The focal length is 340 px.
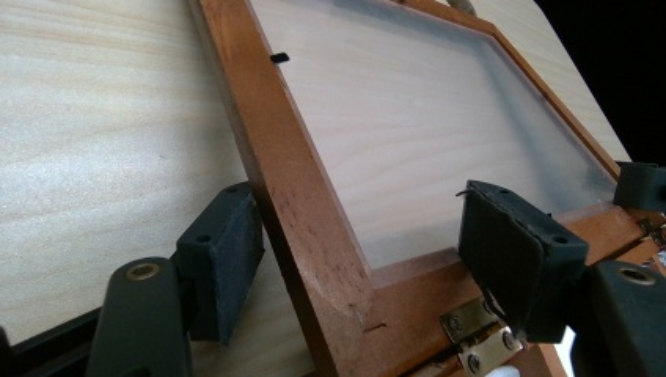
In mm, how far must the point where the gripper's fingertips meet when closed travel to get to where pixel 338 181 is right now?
35

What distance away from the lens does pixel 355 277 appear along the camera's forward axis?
68mm

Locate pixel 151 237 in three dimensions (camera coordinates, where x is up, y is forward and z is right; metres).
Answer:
(-0.014, 0.100, -0.053)

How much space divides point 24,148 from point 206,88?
59 millimetres

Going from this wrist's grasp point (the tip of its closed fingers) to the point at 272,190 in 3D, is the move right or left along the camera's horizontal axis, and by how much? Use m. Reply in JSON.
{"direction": "left", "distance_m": 0.023}

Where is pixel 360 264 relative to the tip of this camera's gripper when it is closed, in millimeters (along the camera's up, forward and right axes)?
(-8, -43, -4)

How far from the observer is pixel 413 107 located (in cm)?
20.1

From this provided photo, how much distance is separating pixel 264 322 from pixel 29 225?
0.068 meters

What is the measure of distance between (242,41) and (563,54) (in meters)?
0.503

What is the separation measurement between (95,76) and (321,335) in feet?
0.357

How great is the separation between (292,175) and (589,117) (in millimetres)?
452

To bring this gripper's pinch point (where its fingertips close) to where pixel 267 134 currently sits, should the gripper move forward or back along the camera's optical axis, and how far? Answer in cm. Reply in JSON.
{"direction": "back", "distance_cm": 3.3}

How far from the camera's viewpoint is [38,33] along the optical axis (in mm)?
106

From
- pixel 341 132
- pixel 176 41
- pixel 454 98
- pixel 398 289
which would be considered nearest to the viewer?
pixel 398 289

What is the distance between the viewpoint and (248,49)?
3.70 inches

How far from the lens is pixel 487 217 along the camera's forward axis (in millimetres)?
85

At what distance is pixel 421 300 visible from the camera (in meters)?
0.083

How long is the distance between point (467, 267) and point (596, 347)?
0.034 meters

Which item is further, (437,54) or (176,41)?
(437,54)

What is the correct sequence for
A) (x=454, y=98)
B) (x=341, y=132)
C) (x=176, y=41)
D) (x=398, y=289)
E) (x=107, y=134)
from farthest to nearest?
(x=454, y=98) → (x=341, y=132) → (x=176, y=41) → (x=107, y=134) → (x=398, y=289)

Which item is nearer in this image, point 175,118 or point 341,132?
point 175,118

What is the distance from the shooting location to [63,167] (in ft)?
0.311

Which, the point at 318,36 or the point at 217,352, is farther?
the point at 318,36

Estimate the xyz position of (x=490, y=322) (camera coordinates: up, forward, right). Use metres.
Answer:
(-0.031, 0.078, 0.036)

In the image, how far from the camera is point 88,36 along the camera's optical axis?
4.47 inches

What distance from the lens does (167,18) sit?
13.4 cm

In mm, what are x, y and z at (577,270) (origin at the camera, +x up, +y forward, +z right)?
(-16, 67, 48)
